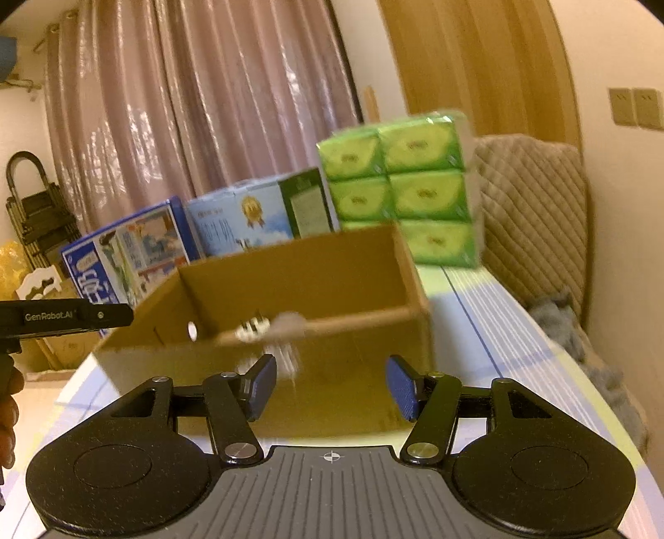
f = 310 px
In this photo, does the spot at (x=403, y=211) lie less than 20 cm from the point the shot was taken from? no
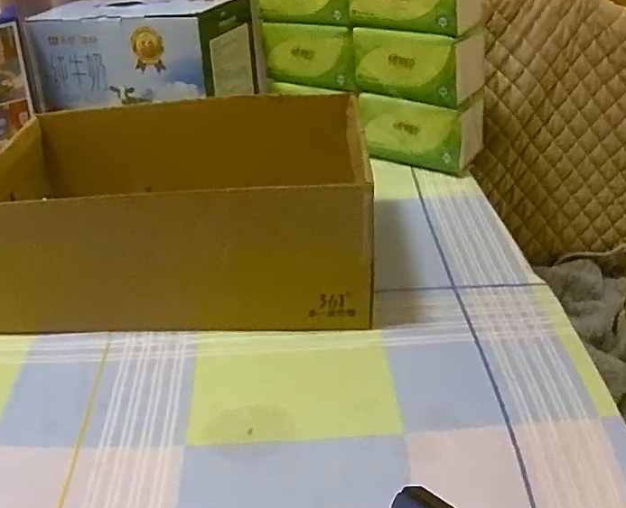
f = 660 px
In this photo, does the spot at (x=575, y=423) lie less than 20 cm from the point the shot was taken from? no
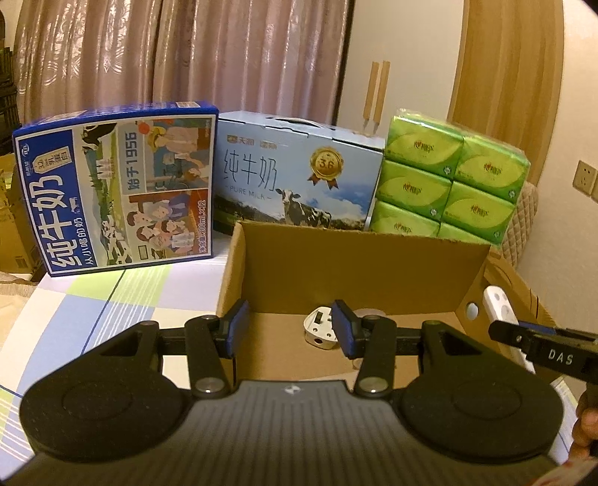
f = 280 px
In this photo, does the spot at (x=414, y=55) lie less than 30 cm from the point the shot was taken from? no
